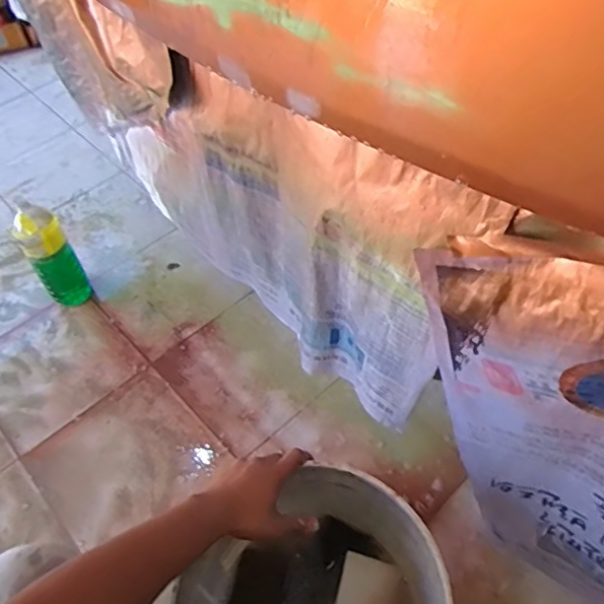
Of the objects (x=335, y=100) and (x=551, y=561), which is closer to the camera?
(x=335, y=100)

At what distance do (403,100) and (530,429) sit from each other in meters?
0.354

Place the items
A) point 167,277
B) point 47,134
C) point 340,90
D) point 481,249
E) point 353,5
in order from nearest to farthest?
point 353,5 → point 340,90 → point 481,249 → point 167,277 → point 47,134

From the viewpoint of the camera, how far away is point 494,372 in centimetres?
52.5

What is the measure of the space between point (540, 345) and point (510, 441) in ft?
0.573

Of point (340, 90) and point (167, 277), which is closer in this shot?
point (340, 90)

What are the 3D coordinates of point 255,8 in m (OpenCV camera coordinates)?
(-0.034, -0.213, 0.412)

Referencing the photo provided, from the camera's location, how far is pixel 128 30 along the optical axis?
688 mm

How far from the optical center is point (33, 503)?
1.057 metres

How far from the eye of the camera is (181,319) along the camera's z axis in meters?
1.285

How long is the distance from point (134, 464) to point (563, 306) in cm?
88.5

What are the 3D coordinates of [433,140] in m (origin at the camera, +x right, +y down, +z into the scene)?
(0.085, -0.105, 0.369)

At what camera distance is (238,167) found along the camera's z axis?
0.659 meters

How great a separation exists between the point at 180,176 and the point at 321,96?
17.69 inches

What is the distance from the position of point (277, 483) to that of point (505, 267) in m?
0.371

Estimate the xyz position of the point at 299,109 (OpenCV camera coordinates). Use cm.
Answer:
(-0.2, -15.0, 44.4)

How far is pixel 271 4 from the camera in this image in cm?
39.9

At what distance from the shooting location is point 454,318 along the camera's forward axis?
50.6 centimetres

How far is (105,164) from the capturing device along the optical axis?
1.691 metres

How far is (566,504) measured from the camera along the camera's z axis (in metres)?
0.626

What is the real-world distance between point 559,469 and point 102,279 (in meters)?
1.123

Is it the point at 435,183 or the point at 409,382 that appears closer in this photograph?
the point at 435,183

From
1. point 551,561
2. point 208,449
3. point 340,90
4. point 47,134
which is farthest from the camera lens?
point 47,134
